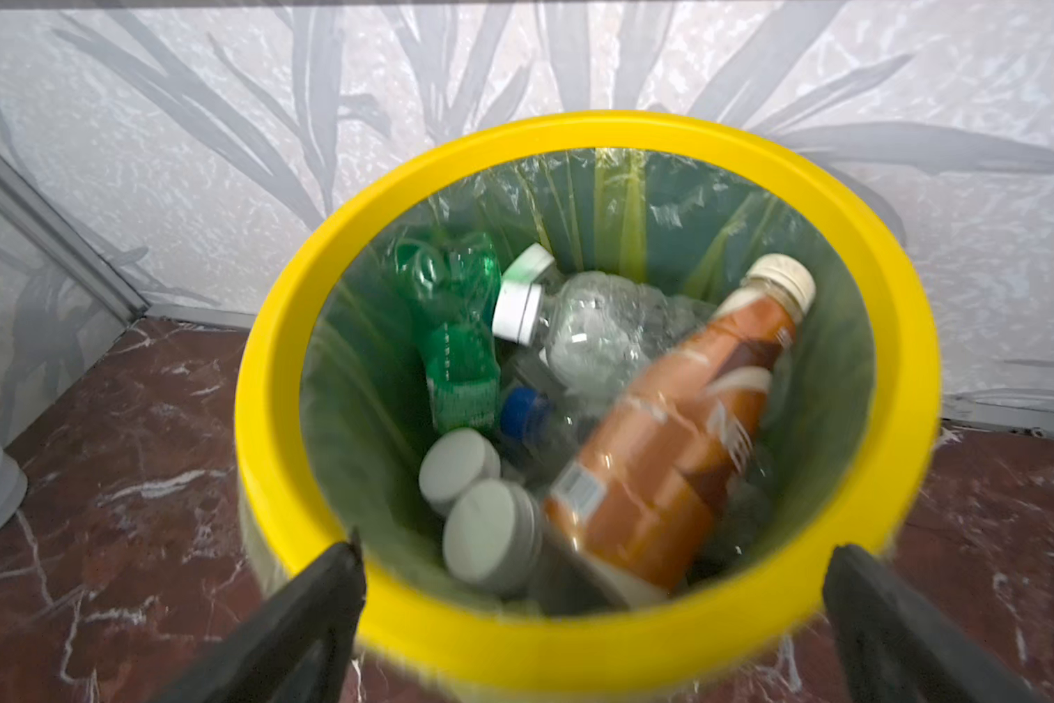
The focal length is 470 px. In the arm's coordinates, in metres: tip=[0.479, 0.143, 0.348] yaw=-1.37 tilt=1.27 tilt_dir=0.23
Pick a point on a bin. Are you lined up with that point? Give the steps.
Bin: pixel (658, 198)
Spot straight below the gripper: (595, 620)
Gap right in the image: about 0.042 m
Gap up in the image: about 0.228 m
Image right, in the arm's axes = (cos(yaw), sin(yaw)) = (cos(-1.37), sin(-1.37)) = (0.199, -0.980)
Image up, in the arm's axes = (-sin(yaw), cos(yaw)) = (0.980, 0.199)
Move = gap right * image right + gap up * image up = 0.042 * (0.199, -0.980) + 0.228 * (0.980, 0.199) = (0.232, 0.004) m
Target = tip + move = (0.479, 0.143) + (0.232, 0.004) = (0.711, 0.147) m
Length of the move = sqrt(0.232^2 + 0.004^2) = 0.232 m
Lined up (within 0.02 m)? 0.232 >= 0.02, so no
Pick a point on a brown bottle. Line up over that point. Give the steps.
Brown bottle: pixel (635, 503)
Spot straight below the gripper: (595, 620)
Gap right in the image: about 0.012 m
Gap up in the image: about 0.040 m
Image right, in the arm's axes = (cos(yaw), sin(yaw)) = (cos(-1.37), sin(-1.37)) = (0.199, -0.980)
Image up, in the arm's axes = (-sin(yaw), cos(yaw)) = (0.980, 0.199)
Move = gap right * image right + gap up * image up = 0.012 * (0.199, -0.980) + 0.040 * (0.980, 0.199) = (0.042, -0.004) m
Target = tip + move = (0.479, 0.143) + (0.042, -0.004) = (0.521, 0.139) m
Length of the move = sqrt(0.042^2 + (-0.004)^2) = 0.042 m
Already lined up (within 0.02 m)? 0.042 >= 0.02, so no
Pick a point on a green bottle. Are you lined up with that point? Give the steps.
Green bottle: pixel (449, 270)
Spot straight below the gripper: (595, 620)
Gap right in the image: about -0.082 m
Gap up in the image: about 0.169 m
Image right, in the arm's axes = (cos(yaw), sin(yaw)) = (cos(-1.37), sin(-1.37)) = (0.199, -0.980)
Image up, in the arm's axes = (-sin(yaw), cos(yaw)) = (0.980, 0.199)
Move = gap right * image right + gap up * image up = -0.082 * (0.199, -0.980) + 0.169 * (0.980, 0.199) = (0.149, 0.114) m
Target = tip + move = (0.479, 0.143) + (0.149, 0.114) = (0.628, 0.257) m
Length of the move = sqrt(0.149^2 + 0.114^2) = 0.188 m
Lined up (within 0.02 m)? 0.188 >= 0.02, so no
